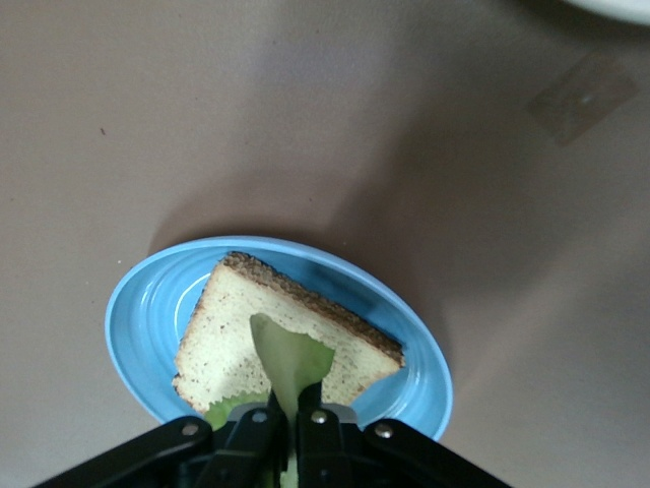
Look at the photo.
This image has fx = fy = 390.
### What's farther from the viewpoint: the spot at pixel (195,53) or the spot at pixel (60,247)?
The spot at pixel (60,247) is further away.

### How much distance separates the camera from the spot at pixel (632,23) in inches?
The camera is 4.9 inches from the spot at pixel (632,23).

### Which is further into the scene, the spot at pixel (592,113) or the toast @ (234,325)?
The toast @ (234,325), I'd say.

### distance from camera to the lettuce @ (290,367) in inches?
Depth: 5.5 inches.

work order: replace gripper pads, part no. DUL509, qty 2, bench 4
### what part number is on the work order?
DUL509

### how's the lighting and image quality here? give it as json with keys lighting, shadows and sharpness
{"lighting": "dim and uneven", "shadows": "soft dark shadows on the surface", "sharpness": "slightly soft"}

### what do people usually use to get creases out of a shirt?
an iron

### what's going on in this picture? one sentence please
a black gripper is holding a green leafy piece over a slice of bread on a blue oval plate, on a plain brownish-grey surface.

